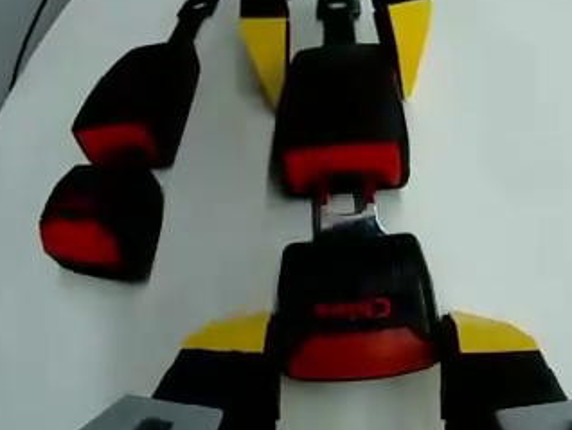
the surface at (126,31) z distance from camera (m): 0.240
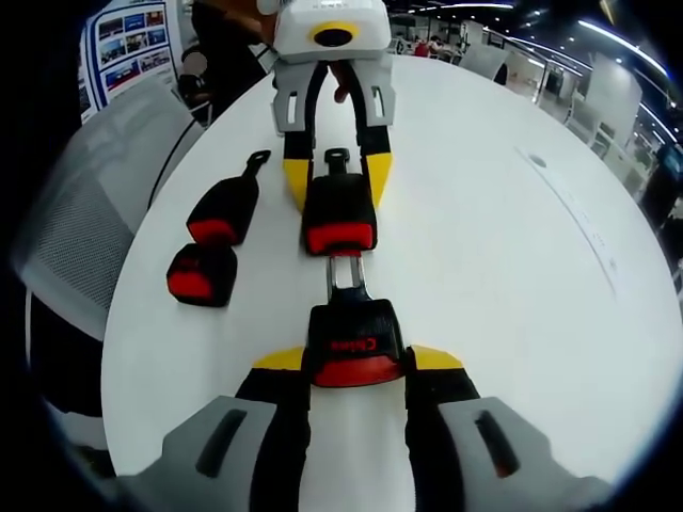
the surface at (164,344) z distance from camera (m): 0.121
